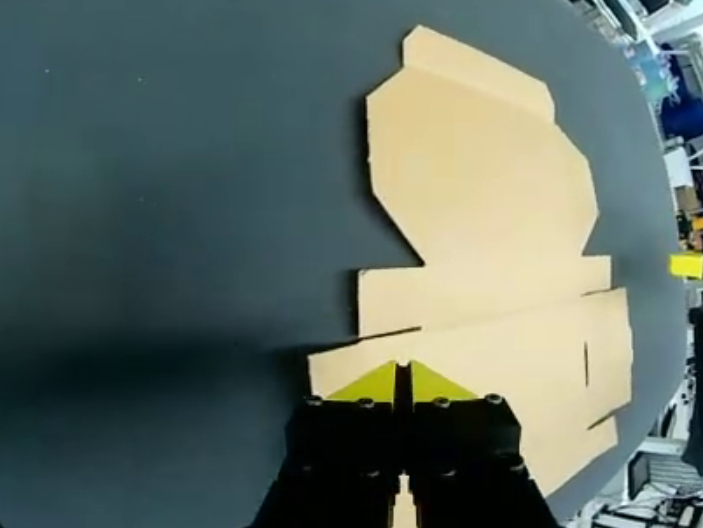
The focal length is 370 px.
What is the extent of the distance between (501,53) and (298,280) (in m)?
0.282

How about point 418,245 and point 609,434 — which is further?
point 609,434

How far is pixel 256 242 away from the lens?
0.178 m

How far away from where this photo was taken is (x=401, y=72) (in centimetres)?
22.4

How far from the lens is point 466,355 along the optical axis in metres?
0.226

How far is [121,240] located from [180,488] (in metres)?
0.122

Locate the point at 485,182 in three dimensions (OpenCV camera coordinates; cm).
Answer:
(9.5, -5.8, 24.8)

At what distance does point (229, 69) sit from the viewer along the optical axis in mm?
177

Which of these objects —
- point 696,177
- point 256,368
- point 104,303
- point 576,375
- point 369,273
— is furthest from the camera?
point 696,177

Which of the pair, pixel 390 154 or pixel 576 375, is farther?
pixel 576 375

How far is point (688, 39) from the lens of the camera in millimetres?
2221

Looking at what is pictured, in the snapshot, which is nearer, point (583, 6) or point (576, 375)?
point (576, 375)

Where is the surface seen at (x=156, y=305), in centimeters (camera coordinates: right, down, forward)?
(-9.1, 2.1, 15.4)

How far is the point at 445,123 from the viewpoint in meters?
0.237

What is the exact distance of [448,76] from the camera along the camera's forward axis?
0.246 meters

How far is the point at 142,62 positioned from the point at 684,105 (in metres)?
4.661

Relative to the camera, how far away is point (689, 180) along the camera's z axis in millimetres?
2421

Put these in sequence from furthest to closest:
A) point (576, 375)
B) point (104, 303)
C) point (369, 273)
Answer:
1. point (576, 375)
2. point (369, 273)
3. point (104, 303)

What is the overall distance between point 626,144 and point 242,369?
0.560 meters

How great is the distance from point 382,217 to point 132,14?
0.198 m

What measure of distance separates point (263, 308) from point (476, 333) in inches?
5.46

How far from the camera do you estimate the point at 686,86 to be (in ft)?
8.120

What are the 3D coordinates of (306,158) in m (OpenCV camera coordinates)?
(-0.025, -0.057, 0.194)
